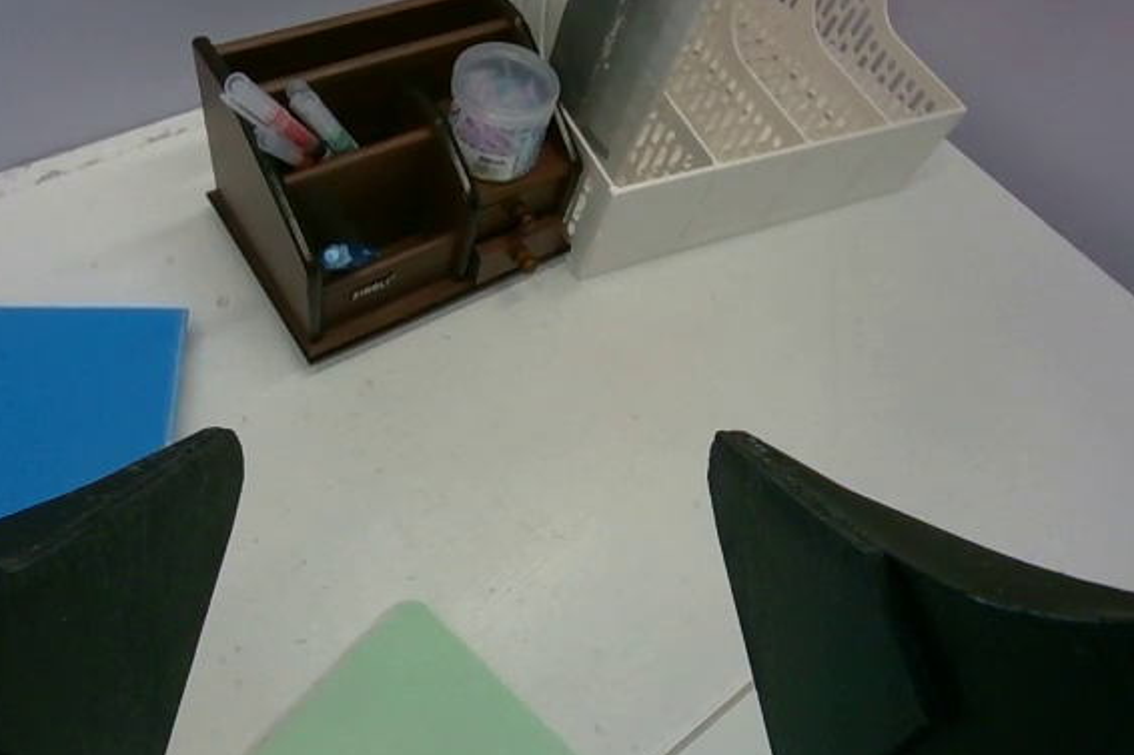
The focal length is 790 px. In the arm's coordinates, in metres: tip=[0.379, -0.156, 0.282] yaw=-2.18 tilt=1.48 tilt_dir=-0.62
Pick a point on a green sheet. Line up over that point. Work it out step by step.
Green sheet: at (407, 739)
Going straight down, the gripper lands at: (392, 710)
Error right in the image ~ 0.008 m
Error up in the image ~ -0.014 m
Image right, in the arm's axes = (cos(yaw), sin(yaw)) = (cos(-2.18), sin(-2.18)) = (-0.572, -0.820)
Image up, in the arm's axes = (-sin(yaw), cos(yaw)) = (0.820, -0.572)
Move = error right * image right + error up * image up = 0.008 * (-0.572, -0.820) + (-0.014) * (0.820, -0.572) = (-0.016, 0.001) m
Goal = tip + move = (0.379, -0.156) + (-0.016, 0.001) = (0.363, -0.155) m
Length of the move = sqrt((-0.016)**2 + 0.001**2) = 0.016 m
Lined up before moving (within 0.02 m)? 0.016 < 0.02, so yes
